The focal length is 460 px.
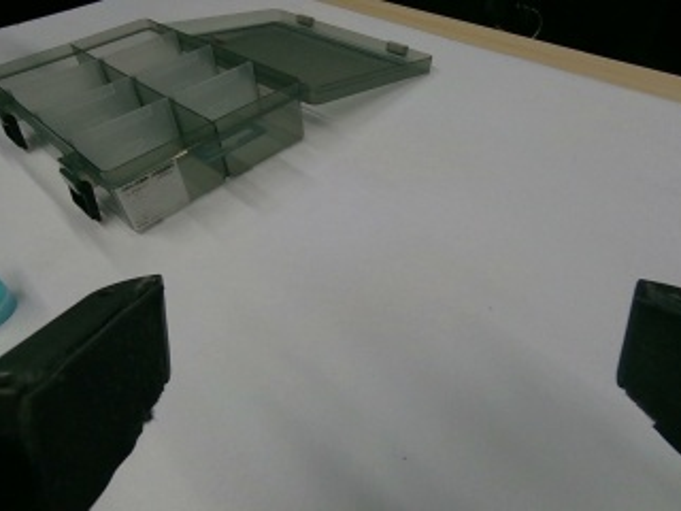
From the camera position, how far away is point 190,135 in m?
0.246

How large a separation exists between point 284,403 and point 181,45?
1.003 feet

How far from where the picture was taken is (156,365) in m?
0.081

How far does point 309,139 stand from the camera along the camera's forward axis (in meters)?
0.313

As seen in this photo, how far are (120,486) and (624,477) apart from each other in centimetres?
17.2

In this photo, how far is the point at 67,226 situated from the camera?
0.864ft

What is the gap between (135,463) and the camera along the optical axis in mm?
166

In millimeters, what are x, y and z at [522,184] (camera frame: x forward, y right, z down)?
(263, 104, -41)

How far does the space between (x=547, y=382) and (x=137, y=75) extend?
302 mm

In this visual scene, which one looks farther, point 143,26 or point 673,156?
point 143,26

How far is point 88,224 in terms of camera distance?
0.864 ft

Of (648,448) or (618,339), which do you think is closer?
(648,448)

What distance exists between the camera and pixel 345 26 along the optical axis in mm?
461

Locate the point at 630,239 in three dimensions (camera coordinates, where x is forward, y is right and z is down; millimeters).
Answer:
(227, 145, -8)

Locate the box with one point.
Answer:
(141, 101)

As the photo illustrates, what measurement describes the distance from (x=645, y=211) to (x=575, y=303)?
0.266ft

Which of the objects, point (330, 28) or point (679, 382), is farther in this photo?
point (330, 28)

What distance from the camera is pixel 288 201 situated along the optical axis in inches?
10.52
